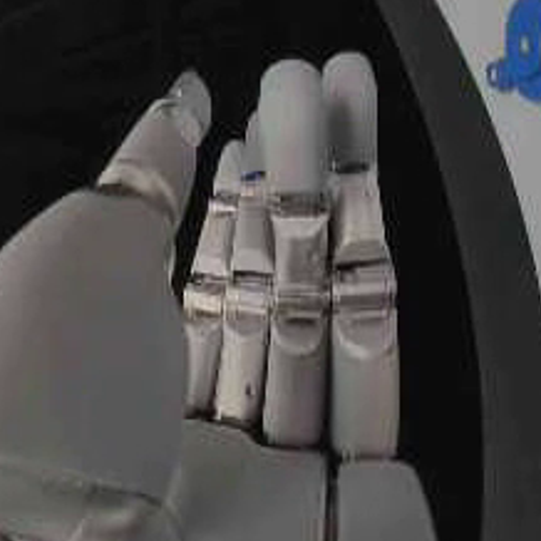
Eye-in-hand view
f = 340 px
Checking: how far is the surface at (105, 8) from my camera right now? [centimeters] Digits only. 72.8
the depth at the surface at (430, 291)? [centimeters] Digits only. 58.0
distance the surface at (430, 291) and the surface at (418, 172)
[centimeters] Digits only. 17.6
